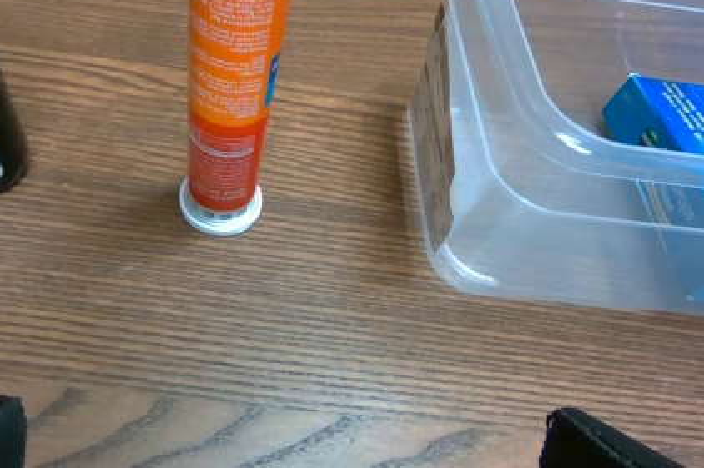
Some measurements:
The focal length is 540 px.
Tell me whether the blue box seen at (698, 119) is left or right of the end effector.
The blue box seen at (698, 119)? right.

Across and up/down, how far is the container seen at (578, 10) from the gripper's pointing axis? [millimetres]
To line the gripper up with the container seen at (578, 10) in its own frame, it should move 158 mm right and 54 mm up.

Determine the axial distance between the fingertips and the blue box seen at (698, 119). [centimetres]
The blue box seen at (698, 119) is 17.7 cm ahead.

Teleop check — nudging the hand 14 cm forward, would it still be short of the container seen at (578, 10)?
yes

